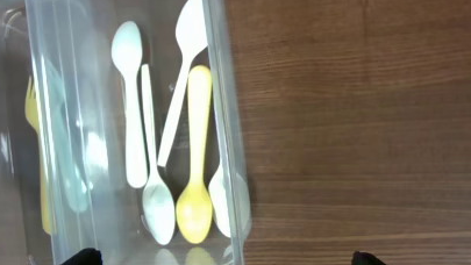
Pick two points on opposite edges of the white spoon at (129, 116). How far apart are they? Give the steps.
Physical size ≈ 15.8 cm
Endpoints: (126, 22), (132, 186)
Size in pixels = √((132 - 126)² + (186 - 22)²) = 164 px
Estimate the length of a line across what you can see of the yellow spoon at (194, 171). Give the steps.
Physical size ≈ 15.9 cm
Endpoints: (194, 67), (194, 243)
Size in pixels = 243 - 67 = 176 px
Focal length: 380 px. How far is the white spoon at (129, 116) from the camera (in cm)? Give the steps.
Distance from the camera = focal length · physical size / size in pixels = 380 · 15.8 / 164 = 36.6 cm
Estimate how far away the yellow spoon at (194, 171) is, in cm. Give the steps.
Distance from the camera = focal length · physical size / size in pixels = 380 · 15.9 / 176 = 34.3 cm
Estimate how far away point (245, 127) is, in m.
0.345
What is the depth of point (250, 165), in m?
0.342
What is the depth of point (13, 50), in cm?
40.5
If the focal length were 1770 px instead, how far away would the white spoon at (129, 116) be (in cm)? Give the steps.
Distance from the camera = focal length · physical size / size in pixels = 1770 · 15.8 / 164 = 170.5 cm
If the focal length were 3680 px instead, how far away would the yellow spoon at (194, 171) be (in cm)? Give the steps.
Distance from the camera = focal length · physical size / size in pixels = 3680 · 15.9 / 176 = 332.5 cm
